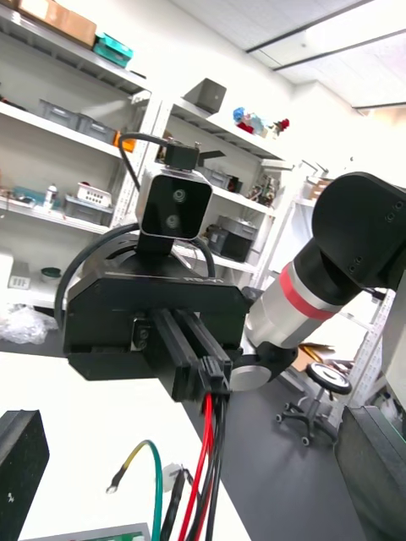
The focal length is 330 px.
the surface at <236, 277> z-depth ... 3.52 m
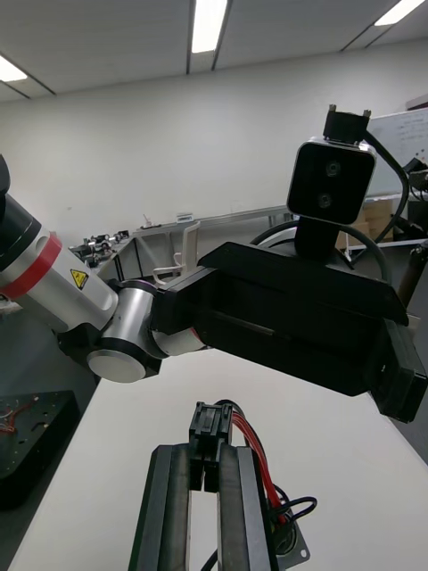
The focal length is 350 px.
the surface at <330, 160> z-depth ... 0.19 m
